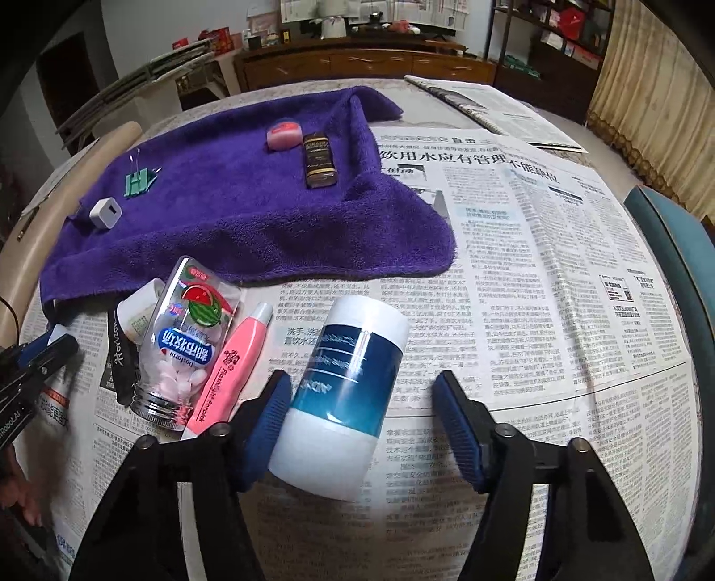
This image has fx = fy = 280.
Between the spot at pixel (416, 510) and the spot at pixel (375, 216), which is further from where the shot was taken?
The spot at pixel (375, 216) is the farther one.
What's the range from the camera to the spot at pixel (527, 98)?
About 1.415 meters.
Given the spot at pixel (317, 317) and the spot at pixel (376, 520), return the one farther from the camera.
That's the spot at pixel (317, 317).
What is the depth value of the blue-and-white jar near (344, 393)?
The camera is 0.091 meters from the blue-and-white jar near (344, 393).
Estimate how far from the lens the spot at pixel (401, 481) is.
Maybe 0.099 meters.
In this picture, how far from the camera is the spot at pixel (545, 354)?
Roughly 0.125 meters from the viewpoint.
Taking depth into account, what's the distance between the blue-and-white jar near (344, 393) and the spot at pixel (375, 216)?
About 0.084 meters, straight-line.
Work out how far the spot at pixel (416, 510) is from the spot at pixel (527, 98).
Around 2.521 meters, point to point.
